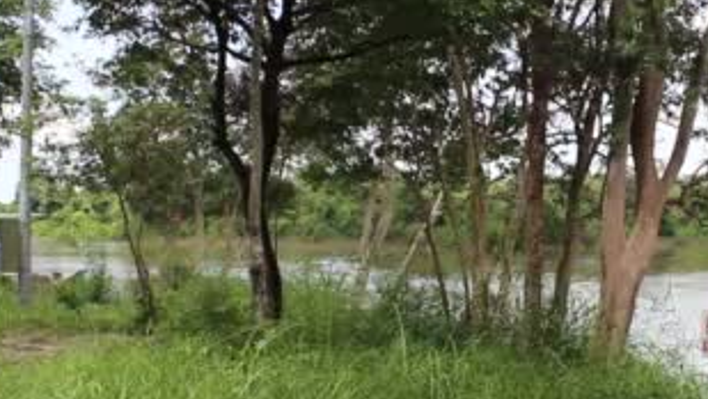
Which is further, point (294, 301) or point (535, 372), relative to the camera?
point (294, 301)

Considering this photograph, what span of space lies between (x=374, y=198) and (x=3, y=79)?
16.4ft

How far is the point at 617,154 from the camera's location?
27.4ft

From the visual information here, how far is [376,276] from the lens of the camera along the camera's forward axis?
11557mm

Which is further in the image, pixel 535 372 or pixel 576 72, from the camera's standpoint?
pixel 576 72

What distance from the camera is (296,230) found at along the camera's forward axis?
15.3m

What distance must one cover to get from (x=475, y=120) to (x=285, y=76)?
1593 mm

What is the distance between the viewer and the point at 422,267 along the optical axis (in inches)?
507

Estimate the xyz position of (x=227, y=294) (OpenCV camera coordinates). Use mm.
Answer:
(-969, 742, 8461)

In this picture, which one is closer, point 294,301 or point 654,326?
point 294,301

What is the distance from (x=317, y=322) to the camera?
655cm

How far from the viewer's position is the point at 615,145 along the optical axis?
8.36 metres

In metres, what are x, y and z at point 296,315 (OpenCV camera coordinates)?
(-0.37, 0.76, 7.11)

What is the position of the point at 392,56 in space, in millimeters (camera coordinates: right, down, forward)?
(282, -1018, 7639)

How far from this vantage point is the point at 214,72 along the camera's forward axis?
8906mm

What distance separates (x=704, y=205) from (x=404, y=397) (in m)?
5.89

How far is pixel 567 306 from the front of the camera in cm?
814

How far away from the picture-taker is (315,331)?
20.2 feet

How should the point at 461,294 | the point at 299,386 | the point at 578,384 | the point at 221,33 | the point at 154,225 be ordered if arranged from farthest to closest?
the point at 154,225
the point at 461,294
the point at 221,33
the point at 578,384
the point at 299,386

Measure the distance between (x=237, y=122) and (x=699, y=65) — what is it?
402cm

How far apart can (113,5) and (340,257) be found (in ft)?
19.1

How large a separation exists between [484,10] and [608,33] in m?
1.79

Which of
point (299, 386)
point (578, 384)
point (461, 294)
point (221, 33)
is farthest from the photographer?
point (461, 294)
